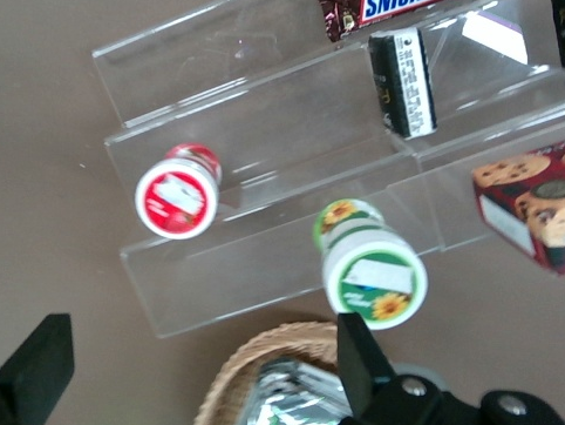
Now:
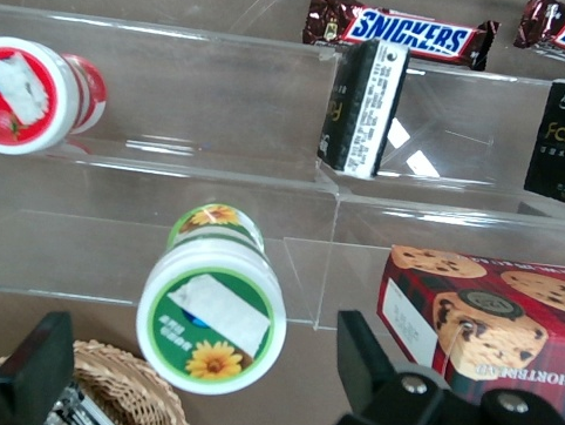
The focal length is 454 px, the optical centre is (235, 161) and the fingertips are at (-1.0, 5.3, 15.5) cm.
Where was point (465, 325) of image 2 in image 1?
[541, 215]
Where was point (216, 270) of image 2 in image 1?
[364, 254]
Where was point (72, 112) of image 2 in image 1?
[216, 191]
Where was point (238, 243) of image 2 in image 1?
[367, 229]
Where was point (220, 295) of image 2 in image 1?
[374, 267]
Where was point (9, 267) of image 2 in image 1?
[221, 302]
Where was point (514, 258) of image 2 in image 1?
out of view
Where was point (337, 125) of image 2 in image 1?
[390, 105]
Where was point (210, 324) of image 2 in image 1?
[376, 286]
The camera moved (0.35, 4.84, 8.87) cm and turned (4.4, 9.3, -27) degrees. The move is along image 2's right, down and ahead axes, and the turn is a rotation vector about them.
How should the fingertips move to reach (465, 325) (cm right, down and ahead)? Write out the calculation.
In image 1: (541, 215)
Lens distortion: small
Without the rotation = (541, 215) rotated by (-4.4, -9.3, 27) degrees = (391, 353)
Disparity in x = 391 - 465 = -74 px
Pixels from centre = 391 - 235 = 156 px
Depth = (focal length · move right - pixels from centre · move ahead) / disparity = (454 · 0.35 - 156 · 8.87) / (-74) = (158.9 - 1383.72) / (-74) = -1224.82 / (-74) = 16.6 cm
Right of the camera = (x - centre x) · depth / focal length = (465 - 235) · 16.6 / 454 = 8.4 cm
Down from the camera = (y - centre y) · depth / focal length = (325 - 161) · 16.6 / 454 = 6.0 cm
Offset = (right, down, depth) - fingertips = (8.4, 6.0, 16.6) - (-1.0, 5.3, 15.5) = (9.4, 0.7, 1.1) cm
If I closed now, would that point be between the fingertips? no
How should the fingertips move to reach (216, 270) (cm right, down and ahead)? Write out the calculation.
In image 1: (364, 254)
Lens distortion: small
Without the rotation = (364, 254) rotated by (-4.4, -9.3, 27) degrees = (228, 319)
Disparity in y = 319 - 270 = 49 px
Pixels from centre = 319 - 161 = 158 px
Depth = (focal length · move down - pixels from centre · move ahead) / disparity = (454 · 4.84 - 158 · 8.87) / 49 = (2197.36 - 1401.46) / 49 = 795.9 / 49 = 16.2 cm
Right of the camera = (x - centre x) · depth / focal length = (216 - 235) · 16.2 / 454 = -0.7 cm
Down from the camera = (y - centre y) · depth / focal length = (270 - 161) · 16.2 / 454 = 3.9 cm
Offset = (right, down, depth) - fingertips = (-0.7, 3.9, 16.2) - (-1.0, 5.3, 15.5) = (0.3, -1.4, 0.7) cm
If I closed now, would that point be between the fingertips? maybe
